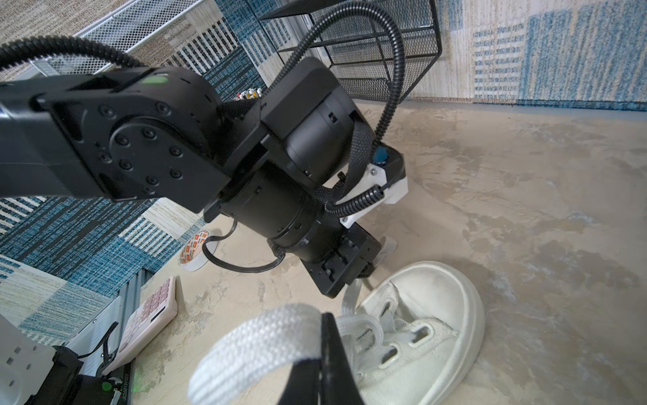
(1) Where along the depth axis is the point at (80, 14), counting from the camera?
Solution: 423 millimeters
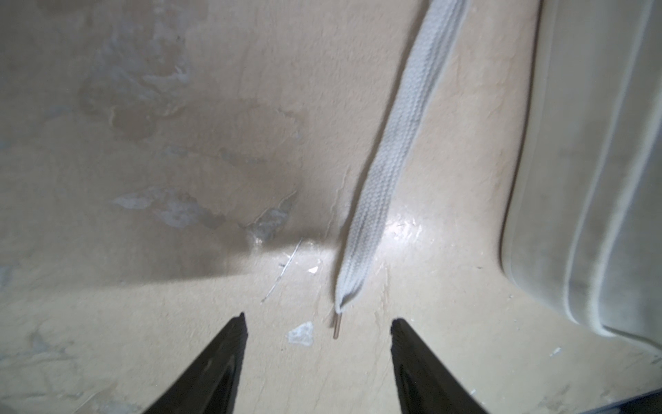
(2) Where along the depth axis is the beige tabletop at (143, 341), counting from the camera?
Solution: 117 millimeters
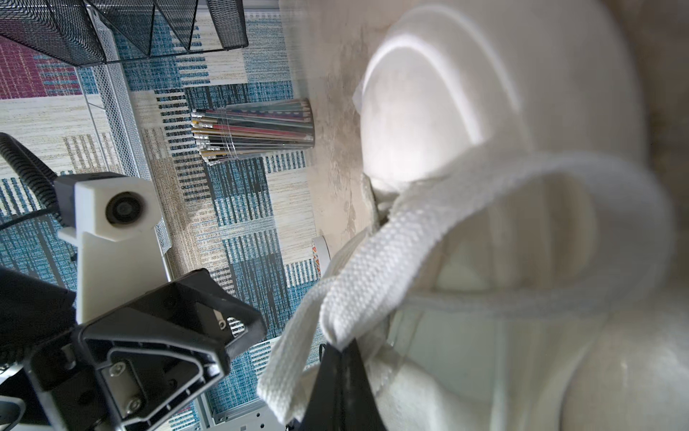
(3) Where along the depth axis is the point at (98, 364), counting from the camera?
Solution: 128 millimeters
